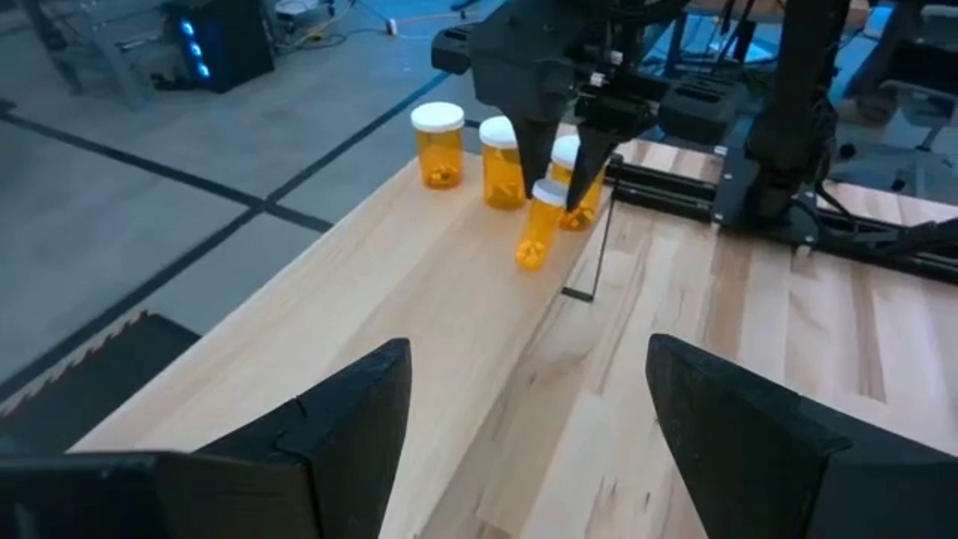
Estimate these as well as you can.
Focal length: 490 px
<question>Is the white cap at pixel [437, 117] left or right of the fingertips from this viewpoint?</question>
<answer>left</answer>
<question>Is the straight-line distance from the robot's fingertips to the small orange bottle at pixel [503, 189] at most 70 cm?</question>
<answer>yes</answer>
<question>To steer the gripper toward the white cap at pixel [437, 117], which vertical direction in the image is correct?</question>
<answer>up</answer>
